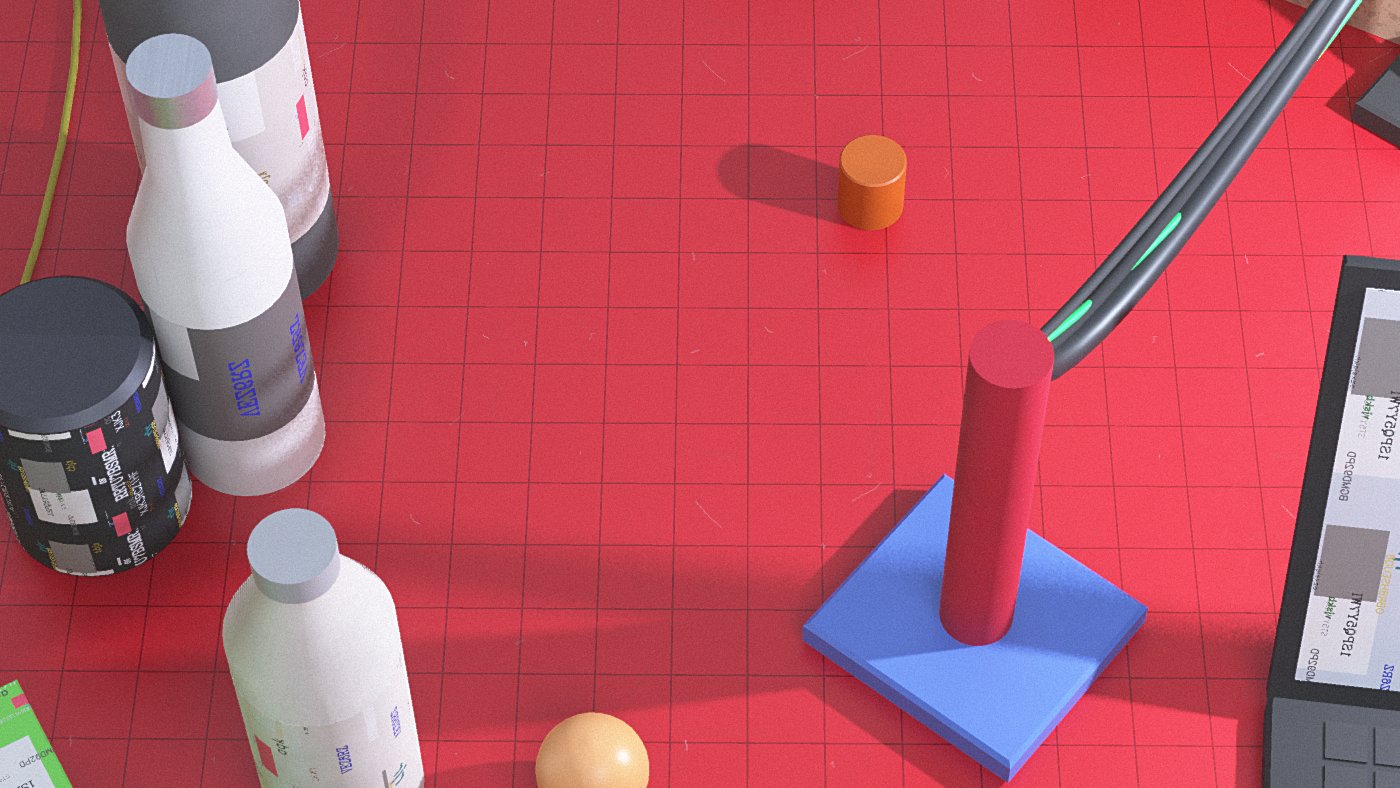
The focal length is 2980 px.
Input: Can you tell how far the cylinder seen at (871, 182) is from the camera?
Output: Somewhere near 127.3 centimetres.
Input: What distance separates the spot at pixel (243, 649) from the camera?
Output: Around 102.9 centimetres.
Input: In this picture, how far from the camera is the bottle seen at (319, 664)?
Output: I'd estimate 102.2 centimetres.
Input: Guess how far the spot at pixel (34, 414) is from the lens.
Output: About 111.1 centimetres from the camera.
